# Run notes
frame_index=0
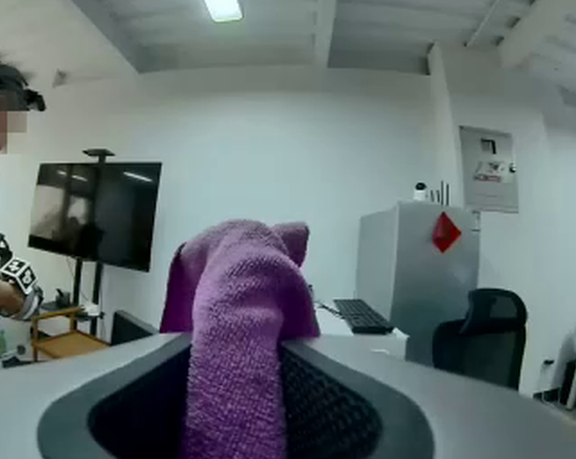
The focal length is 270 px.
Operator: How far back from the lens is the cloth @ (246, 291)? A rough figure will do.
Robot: 0.1 m.
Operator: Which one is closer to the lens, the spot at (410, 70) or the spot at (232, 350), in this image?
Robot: The spot at (232, 350).
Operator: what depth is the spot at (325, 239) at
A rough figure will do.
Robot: 1.7 m.
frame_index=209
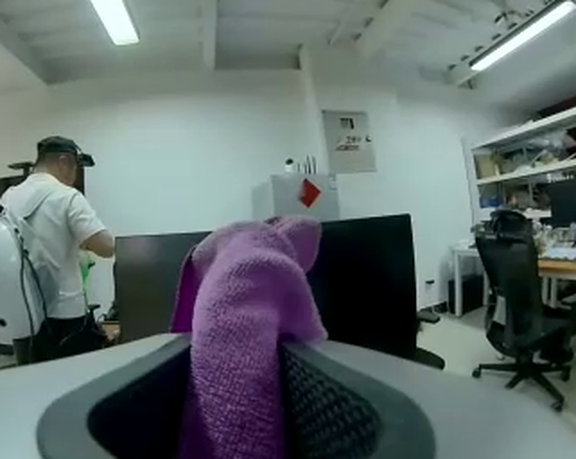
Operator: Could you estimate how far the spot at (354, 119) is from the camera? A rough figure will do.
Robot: 2.2 m.
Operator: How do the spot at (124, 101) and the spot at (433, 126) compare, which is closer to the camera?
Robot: The spot at (124, 101).
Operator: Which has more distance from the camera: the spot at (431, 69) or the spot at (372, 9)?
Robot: The spot at (431, 69).
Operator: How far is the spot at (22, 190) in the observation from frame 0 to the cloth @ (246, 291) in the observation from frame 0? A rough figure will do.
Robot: 3.0 m.
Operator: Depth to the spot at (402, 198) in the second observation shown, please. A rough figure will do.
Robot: 2.3 m.
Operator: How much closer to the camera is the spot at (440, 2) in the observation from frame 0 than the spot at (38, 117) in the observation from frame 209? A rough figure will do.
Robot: 0.3 m.
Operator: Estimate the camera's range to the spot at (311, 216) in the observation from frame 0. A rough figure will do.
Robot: 1.7 m.
